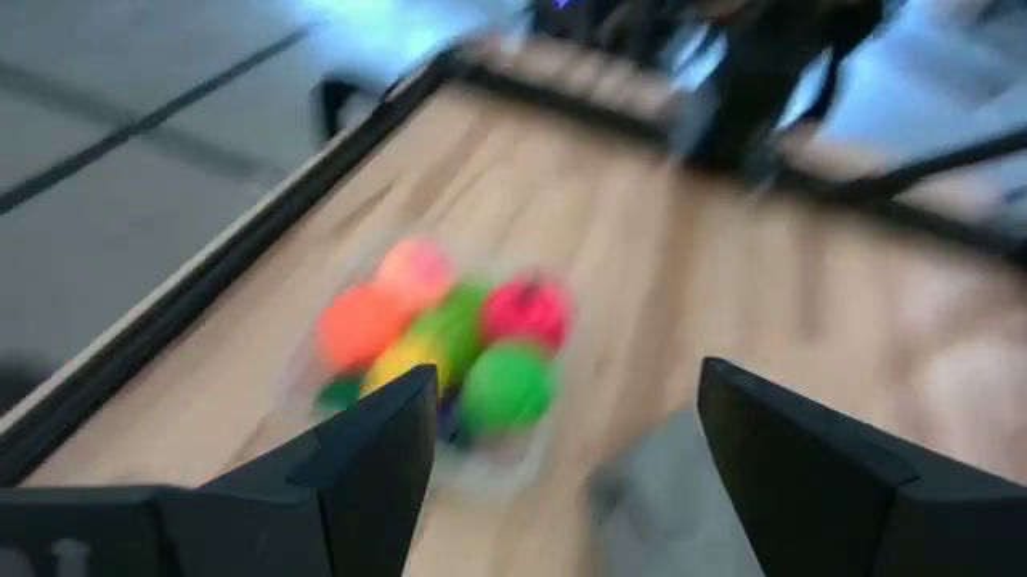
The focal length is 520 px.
the pale pink-orange toy peach at x=414, y=274 range from camera - 35.5 centimetres
the green ball at x=511, y=383_width - 5.1 centimetres
the red toy apple at x=525, y=313 width estimate - 5.4 centimetres
the red toy apple at x=525, y=313 range from camera - 32.2 centimetres
the pale pink-orange toy peach at x=414, y=274 width across - 5.0 centimetres
